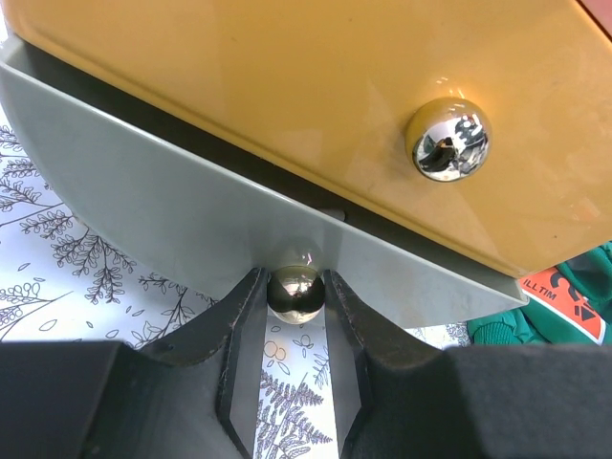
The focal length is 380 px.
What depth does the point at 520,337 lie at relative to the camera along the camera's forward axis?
0.28 metres

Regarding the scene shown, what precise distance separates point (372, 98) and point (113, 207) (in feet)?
0.31

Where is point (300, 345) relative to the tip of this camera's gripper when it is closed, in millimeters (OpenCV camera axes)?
(3, 45, 59)

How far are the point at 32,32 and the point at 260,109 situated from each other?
6.1 cm

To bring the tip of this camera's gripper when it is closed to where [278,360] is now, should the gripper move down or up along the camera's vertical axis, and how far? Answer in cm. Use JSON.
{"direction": "down", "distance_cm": 4.8}

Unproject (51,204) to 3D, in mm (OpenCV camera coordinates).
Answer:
(-114, -13, 171)

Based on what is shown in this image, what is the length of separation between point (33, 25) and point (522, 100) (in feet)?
0.42

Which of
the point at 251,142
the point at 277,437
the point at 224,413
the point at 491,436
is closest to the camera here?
the point at 491,436

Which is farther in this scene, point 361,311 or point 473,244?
point 473,244

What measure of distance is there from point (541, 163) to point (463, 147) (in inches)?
1.40

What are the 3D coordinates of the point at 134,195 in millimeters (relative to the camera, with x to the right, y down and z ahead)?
(-56, -13, 129)

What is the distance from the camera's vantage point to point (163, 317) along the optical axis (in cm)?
17.4

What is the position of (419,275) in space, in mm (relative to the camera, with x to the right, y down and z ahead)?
(48, 17, 149)

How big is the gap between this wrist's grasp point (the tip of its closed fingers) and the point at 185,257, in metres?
0.04

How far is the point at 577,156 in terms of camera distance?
0.368 ft

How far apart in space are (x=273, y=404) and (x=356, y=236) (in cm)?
10.0

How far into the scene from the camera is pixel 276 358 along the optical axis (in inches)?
7.69

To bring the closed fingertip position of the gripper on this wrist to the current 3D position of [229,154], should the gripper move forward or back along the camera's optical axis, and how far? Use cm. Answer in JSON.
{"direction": "back", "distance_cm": 2.6}

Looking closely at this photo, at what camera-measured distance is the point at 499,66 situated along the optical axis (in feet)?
0.31

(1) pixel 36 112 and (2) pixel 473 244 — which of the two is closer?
(1) pixel 36 112

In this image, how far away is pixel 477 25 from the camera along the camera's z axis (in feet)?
0.29

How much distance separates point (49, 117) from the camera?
109 millimetres

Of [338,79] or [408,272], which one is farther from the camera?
[408,272]

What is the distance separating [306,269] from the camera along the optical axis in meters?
0.15

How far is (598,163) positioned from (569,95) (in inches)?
1.14

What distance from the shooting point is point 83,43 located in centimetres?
9.6

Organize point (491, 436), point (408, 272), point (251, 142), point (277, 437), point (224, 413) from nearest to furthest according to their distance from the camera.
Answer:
point (491, 436) → point (224, 413) → point (251, 142) → point (408, 272) → point (277, 437)
